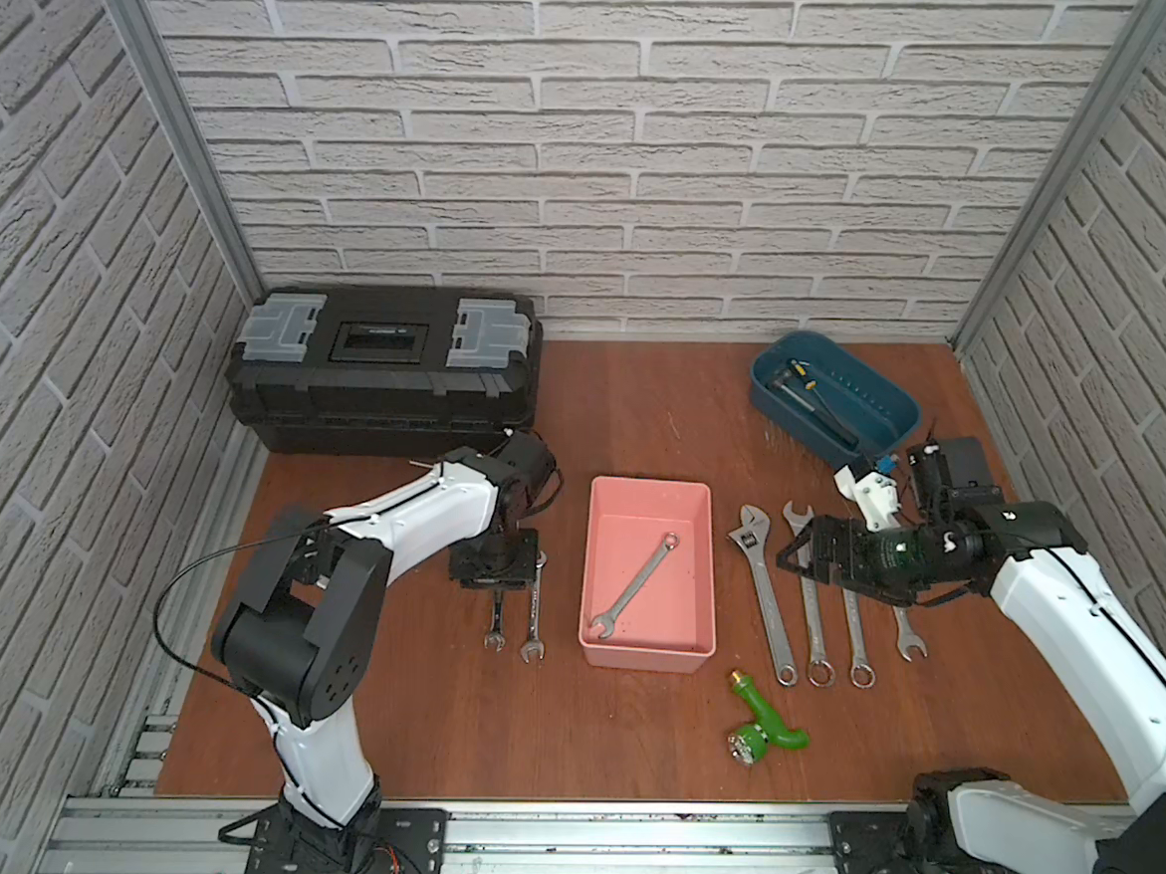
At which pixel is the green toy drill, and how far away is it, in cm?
(748, 745), 79.2 cm
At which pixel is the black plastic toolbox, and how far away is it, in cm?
(465, 370), 96.1 cm
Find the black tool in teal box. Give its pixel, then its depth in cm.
(795, 376), 117.0 cm
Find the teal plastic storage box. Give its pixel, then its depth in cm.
(854, 418), 114.2 cm
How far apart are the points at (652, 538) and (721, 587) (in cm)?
11.1
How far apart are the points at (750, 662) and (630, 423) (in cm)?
39.5
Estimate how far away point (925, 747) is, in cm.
83.0
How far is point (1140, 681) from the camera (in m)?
0.46
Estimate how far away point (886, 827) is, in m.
0.77
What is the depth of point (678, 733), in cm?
83.7
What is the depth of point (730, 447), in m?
1.09
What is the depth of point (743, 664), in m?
0.89
